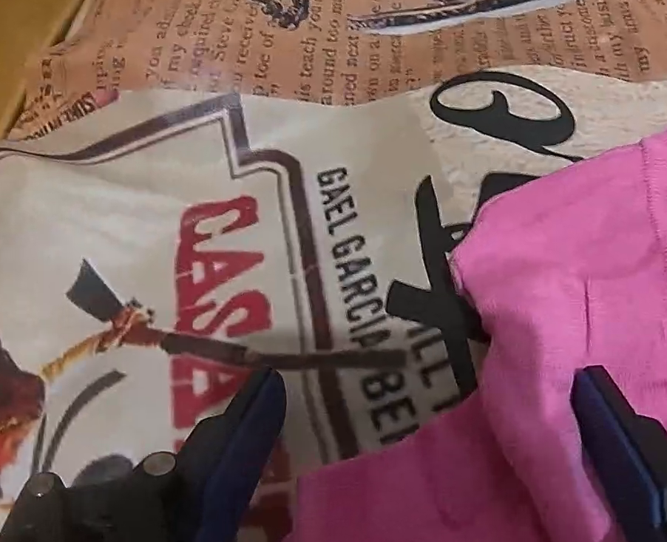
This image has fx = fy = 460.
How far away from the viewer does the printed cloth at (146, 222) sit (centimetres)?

around 18.6 cm

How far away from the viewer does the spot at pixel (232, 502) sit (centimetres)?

around 8.5 cm

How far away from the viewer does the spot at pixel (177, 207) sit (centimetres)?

around 19.0 cm

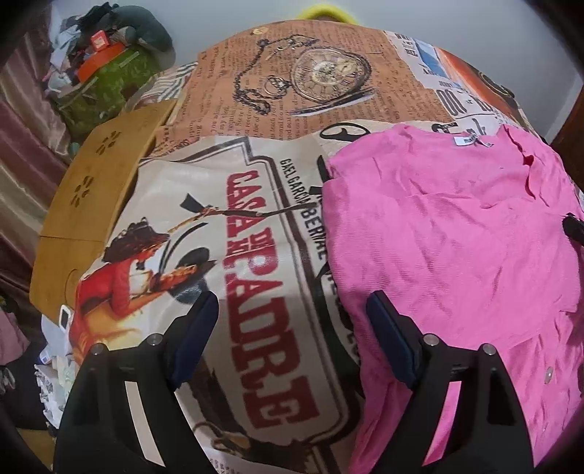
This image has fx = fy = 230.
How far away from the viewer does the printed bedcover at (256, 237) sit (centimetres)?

around 17.7 cm

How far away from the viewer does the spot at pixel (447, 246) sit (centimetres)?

around 11.0 cm

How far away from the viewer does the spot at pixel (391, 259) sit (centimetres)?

around 11.6 cm

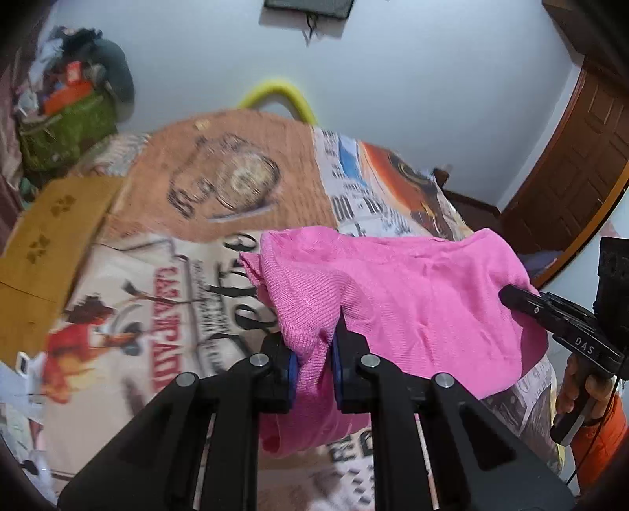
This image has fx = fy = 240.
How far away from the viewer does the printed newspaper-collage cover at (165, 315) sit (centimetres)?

around 25.2 cm

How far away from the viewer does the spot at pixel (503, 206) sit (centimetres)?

around 178.2 cm

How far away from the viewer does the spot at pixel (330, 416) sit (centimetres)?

around 9.7 cm

